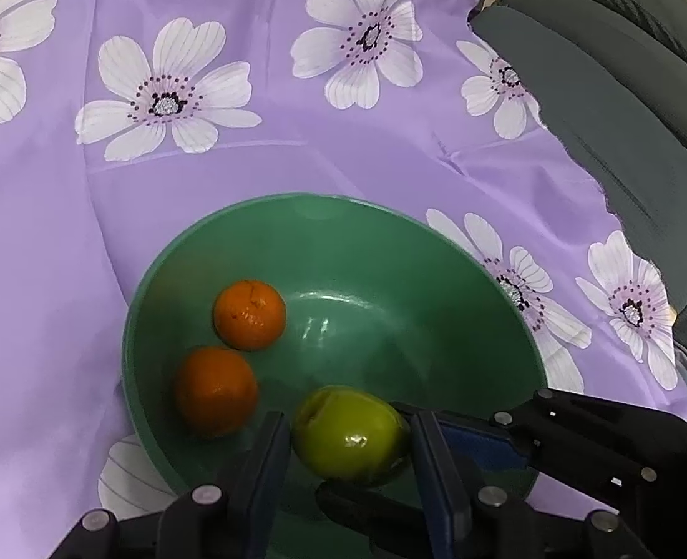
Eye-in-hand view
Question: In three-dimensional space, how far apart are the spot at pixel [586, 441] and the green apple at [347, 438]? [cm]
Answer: 8.7

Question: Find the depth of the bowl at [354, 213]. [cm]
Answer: 23.8

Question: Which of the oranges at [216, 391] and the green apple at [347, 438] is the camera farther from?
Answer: oranges

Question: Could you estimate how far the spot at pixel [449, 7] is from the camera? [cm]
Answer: 54.7

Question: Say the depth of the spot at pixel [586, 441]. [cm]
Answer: 10.8

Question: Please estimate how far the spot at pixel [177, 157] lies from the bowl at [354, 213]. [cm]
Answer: 21.3

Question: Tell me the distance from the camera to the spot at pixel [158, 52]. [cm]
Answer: 38.4

